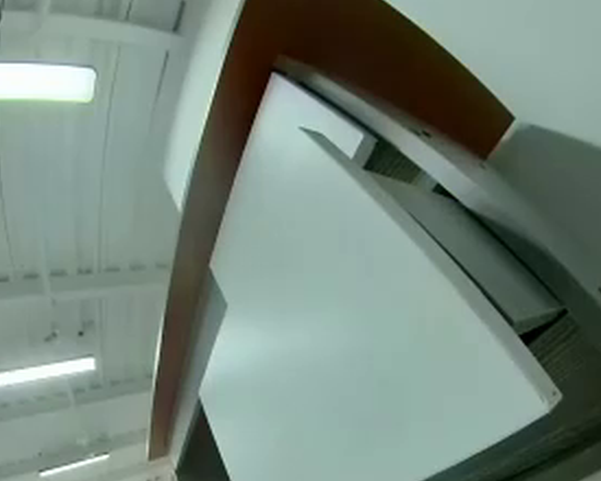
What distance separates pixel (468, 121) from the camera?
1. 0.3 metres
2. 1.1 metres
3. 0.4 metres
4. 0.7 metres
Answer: 3
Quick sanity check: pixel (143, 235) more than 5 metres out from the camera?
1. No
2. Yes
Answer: 1
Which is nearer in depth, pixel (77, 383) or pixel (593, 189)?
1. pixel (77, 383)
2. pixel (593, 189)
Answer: 2
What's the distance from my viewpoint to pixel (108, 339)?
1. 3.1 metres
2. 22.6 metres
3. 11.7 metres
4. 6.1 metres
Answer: 1
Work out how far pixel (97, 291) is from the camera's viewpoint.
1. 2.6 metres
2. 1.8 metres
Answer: 1
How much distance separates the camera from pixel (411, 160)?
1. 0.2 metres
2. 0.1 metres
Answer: 1
